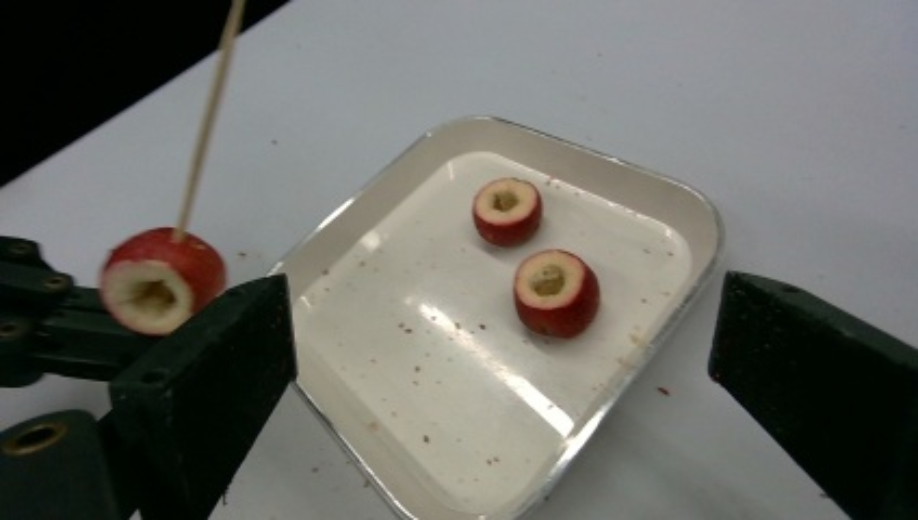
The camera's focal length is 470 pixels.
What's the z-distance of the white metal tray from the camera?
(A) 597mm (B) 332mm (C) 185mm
(C) 185mm
